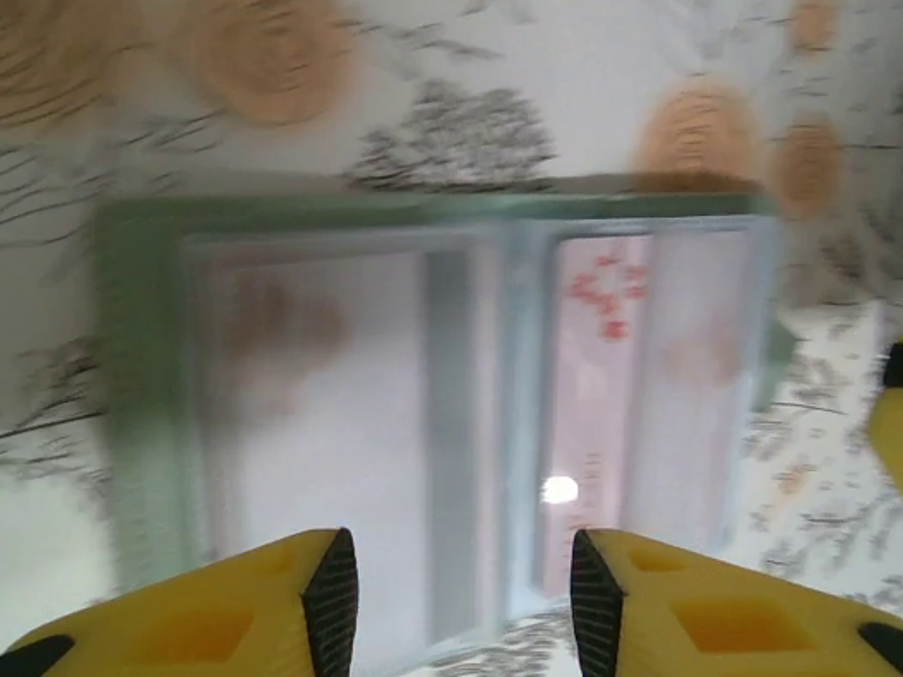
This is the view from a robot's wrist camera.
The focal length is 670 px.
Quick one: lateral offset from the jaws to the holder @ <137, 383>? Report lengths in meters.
left: 0.056 m
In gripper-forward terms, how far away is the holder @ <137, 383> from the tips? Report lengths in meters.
0.029 m
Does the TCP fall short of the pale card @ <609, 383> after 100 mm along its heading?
no
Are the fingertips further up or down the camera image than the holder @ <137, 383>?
down
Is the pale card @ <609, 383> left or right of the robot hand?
right
